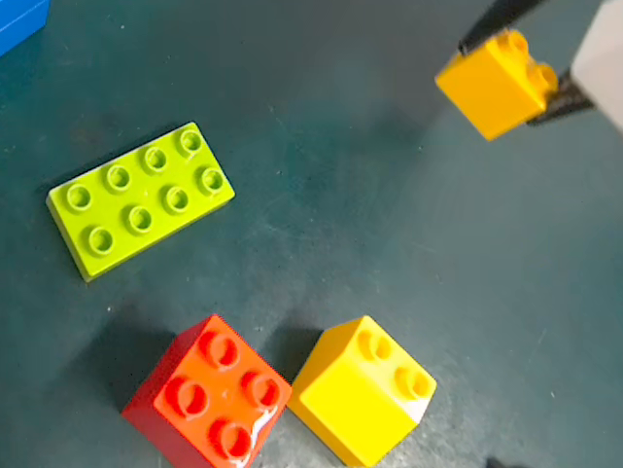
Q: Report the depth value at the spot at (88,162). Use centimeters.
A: 22.7 centimeters
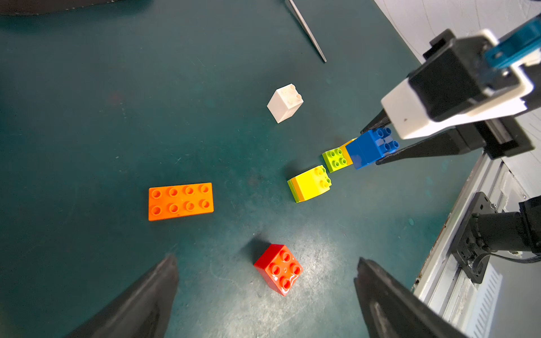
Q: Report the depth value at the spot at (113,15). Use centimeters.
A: 25.0 centimeters
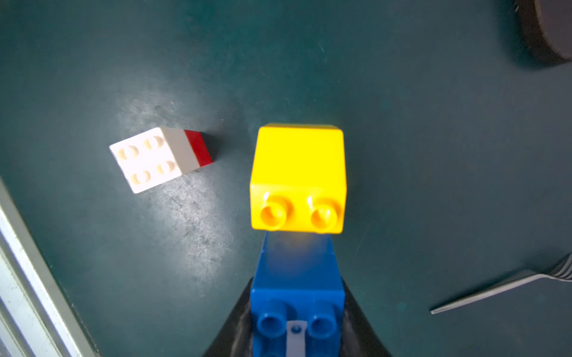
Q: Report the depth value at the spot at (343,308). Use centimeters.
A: 7.6 centimeters
